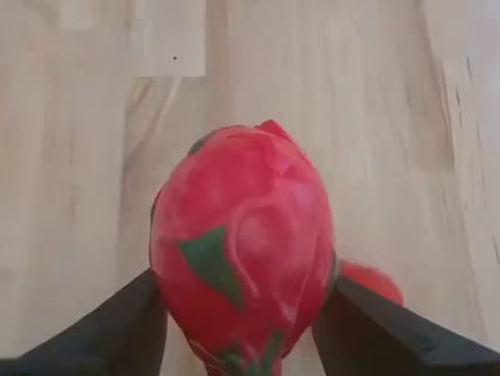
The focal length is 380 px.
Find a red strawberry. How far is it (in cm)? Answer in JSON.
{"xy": [244, 257], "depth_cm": 7.9}
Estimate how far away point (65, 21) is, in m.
0.239
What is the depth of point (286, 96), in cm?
22.2
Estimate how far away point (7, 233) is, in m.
0.202
